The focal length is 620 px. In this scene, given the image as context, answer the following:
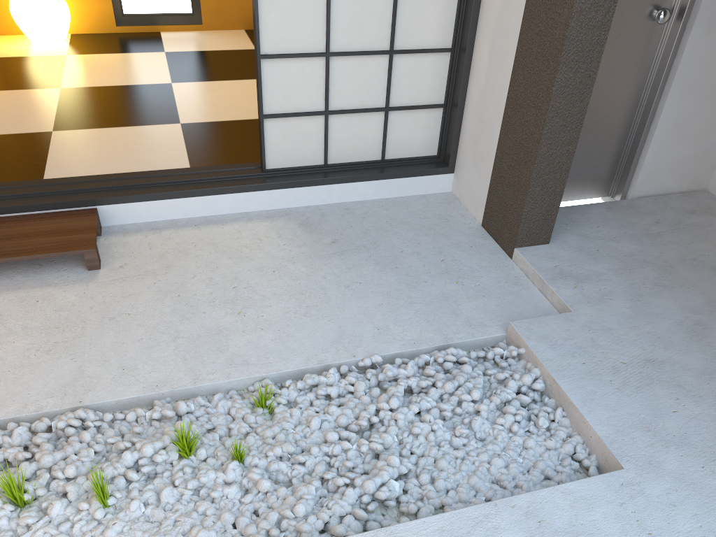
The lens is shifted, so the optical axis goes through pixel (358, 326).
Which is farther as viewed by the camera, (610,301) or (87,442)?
(610,301)

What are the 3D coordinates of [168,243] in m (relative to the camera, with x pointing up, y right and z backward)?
(0.37, -0.84, -2.73)

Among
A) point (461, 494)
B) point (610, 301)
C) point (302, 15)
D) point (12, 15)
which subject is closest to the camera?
point (461, 494)

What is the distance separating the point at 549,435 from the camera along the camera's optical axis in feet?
6.56

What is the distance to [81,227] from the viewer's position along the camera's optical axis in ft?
8.54

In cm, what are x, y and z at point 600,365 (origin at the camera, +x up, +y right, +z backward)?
(-13, 84, -214)

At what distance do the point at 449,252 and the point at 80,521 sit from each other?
6.01ft

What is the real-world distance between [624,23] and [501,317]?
56.1 inches

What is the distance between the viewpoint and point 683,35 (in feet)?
8.91

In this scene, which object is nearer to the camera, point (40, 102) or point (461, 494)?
point (461, 494)

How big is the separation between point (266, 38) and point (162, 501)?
1946 mm

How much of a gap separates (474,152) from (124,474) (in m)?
2.12

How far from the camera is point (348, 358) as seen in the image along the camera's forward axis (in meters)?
2.20

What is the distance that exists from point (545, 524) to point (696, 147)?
236 cm

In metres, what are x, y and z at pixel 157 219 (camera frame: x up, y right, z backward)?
(0.50, -0.93, -2.87)

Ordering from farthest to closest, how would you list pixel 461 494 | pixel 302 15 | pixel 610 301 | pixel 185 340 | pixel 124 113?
pixel 124 113
pixel 302 15
pixel 610 301
pixel 185 340
pixel 461 494

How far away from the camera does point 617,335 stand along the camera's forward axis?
2.28m

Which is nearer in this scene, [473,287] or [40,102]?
[473,287]

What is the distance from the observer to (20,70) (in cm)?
401

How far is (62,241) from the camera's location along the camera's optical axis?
251cm

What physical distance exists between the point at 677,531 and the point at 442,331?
1023 millimetres

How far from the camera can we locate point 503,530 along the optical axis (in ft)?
5.30

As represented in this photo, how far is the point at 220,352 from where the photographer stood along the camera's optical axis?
219 cm
